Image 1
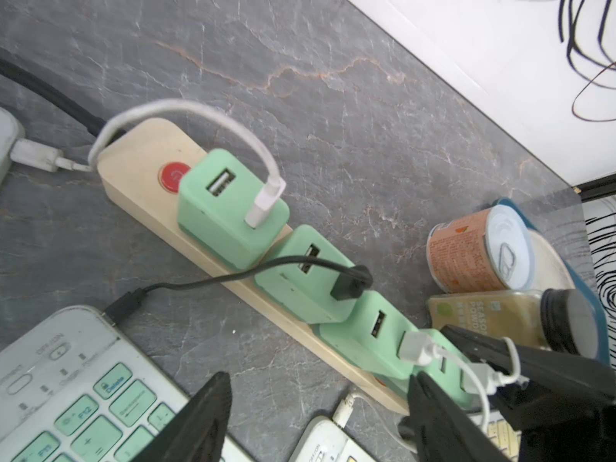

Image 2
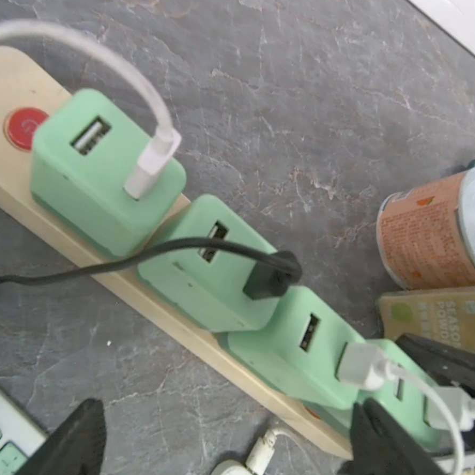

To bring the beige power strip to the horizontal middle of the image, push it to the right.
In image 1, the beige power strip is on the left.
